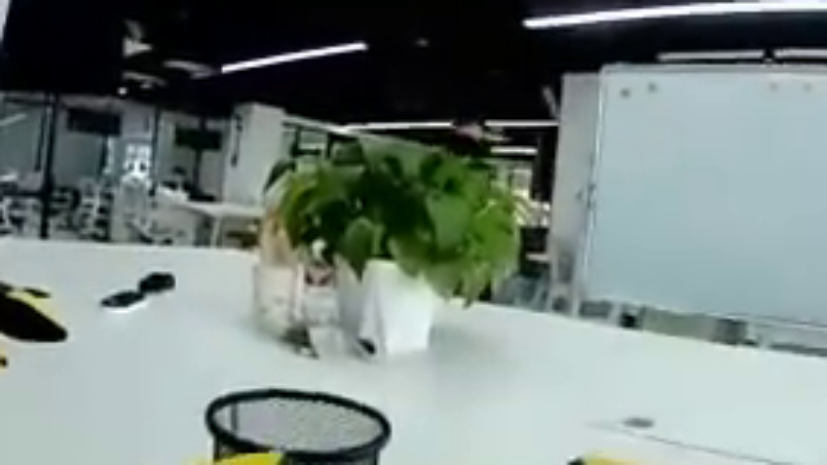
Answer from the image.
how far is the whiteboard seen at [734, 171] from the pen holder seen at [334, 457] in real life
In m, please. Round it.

roughly 1.33 metres

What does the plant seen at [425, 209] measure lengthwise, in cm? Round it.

Around 37 centimetres long.

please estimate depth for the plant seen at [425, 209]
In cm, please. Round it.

Its depth is about 80 centimetres.

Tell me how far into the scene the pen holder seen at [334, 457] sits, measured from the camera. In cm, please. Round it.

Approximately 24 centimetres.

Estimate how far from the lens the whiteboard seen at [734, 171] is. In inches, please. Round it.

That's 51 inches.

